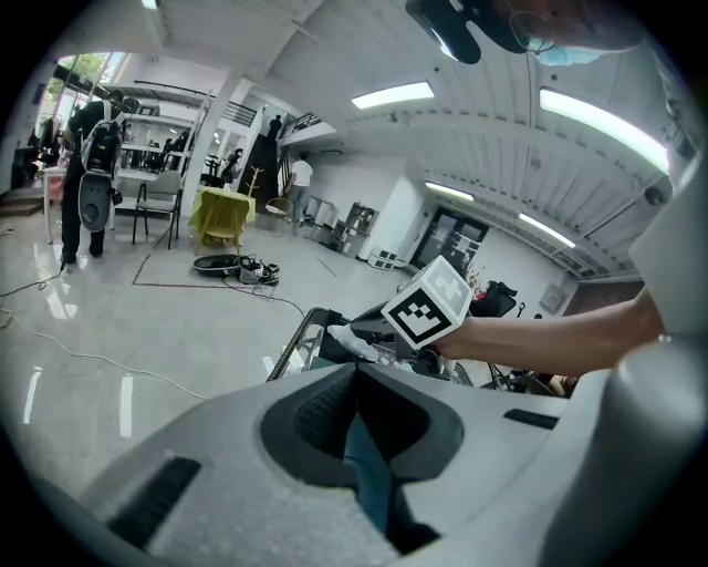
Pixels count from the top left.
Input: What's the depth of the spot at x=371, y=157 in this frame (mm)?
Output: Its depth is about 4020 millimeters.
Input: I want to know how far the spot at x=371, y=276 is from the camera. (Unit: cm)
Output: 350.9 centimeters, roughly.
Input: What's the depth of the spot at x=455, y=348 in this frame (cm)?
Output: 18.9 centimeters, roughly.
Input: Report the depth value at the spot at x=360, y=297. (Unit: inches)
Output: Roughly 94.2 inches.
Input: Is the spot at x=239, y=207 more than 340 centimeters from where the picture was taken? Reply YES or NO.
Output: NO
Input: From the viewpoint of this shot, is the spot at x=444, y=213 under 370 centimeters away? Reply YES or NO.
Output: NO
